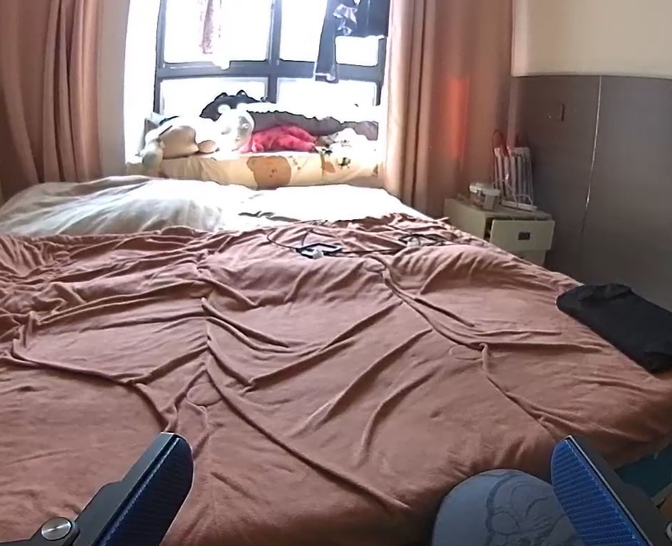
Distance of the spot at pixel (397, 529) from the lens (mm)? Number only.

339

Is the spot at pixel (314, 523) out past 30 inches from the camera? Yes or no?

No

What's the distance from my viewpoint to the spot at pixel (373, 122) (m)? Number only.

2.12

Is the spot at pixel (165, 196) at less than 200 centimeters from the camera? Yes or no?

Yes

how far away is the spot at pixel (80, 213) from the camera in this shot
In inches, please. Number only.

45

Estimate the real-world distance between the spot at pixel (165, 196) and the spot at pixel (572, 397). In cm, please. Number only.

123

